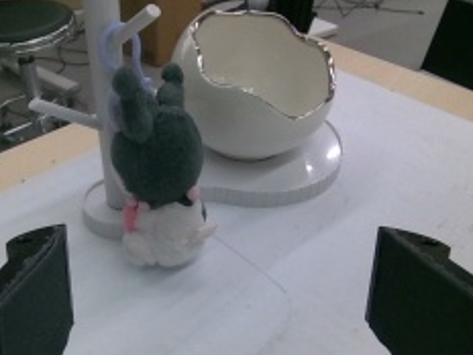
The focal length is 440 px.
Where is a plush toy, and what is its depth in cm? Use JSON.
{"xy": [158, 151], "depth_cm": 25.6}
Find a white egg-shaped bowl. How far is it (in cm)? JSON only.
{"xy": [259, 76], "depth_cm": 39.6}
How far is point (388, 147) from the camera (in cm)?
41.8
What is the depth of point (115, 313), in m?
0.281
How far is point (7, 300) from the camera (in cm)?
7.1
